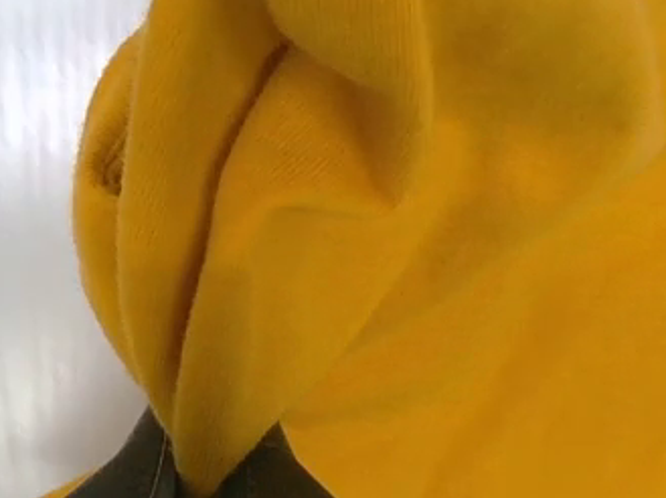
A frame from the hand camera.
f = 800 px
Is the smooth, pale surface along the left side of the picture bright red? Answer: No, the surface along the left side is whitish-grey.
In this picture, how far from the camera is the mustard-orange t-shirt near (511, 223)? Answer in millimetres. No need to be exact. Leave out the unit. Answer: 163
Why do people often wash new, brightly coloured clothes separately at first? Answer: The dye may run and stain other garments.
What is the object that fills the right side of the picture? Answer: A piece of soft fabric
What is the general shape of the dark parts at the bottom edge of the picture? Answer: Roughly triangular, tapering upward
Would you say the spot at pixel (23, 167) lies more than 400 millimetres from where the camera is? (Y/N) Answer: N
